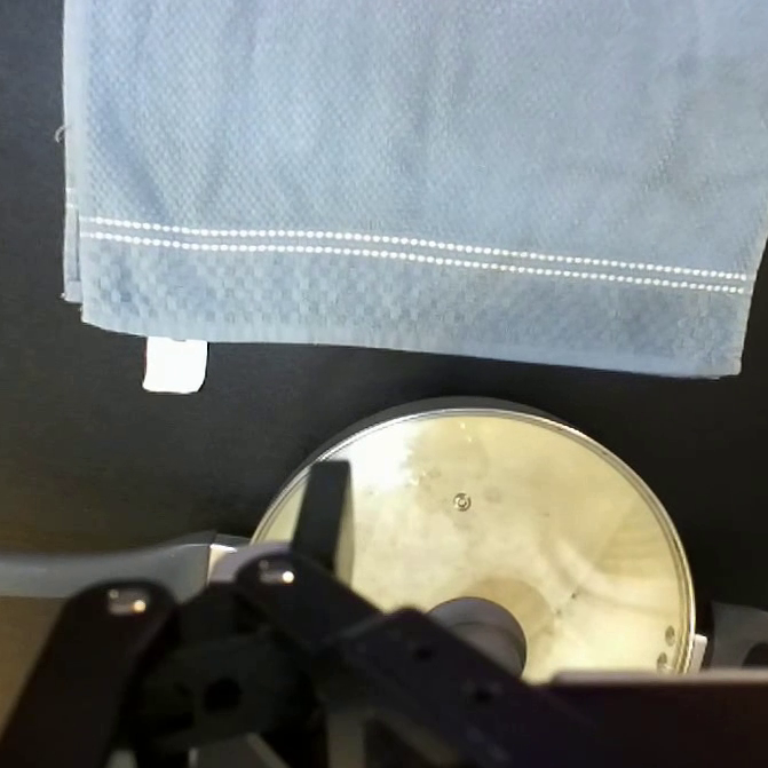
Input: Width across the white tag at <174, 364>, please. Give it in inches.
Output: roughly 1.5 in
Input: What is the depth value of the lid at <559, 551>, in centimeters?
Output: Close to 48.7 cm.
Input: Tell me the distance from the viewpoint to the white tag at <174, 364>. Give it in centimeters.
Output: Maybe 52.4 cm.
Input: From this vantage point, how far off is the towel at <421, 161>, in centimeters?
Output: About 50.1 cm from the camera.
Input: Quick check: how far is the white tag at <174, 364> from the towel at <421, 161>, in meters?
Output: My estimate is 0.197 m.
